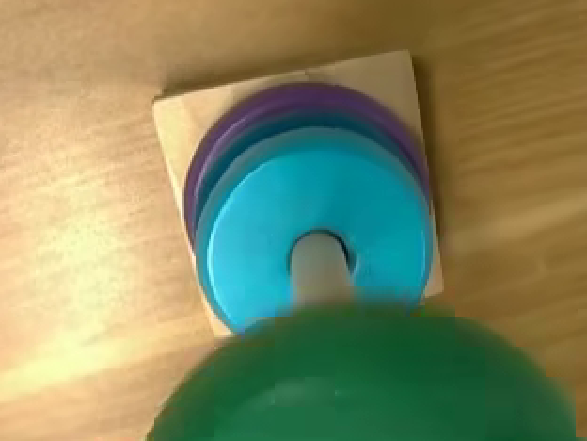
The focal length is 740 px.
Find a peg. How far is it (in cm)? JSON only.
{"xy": [318, 266], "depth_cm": 16.9}
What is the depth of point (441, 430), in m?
0.078
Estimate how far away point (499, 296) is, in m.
0.285
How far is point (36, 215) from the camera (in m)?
0.257
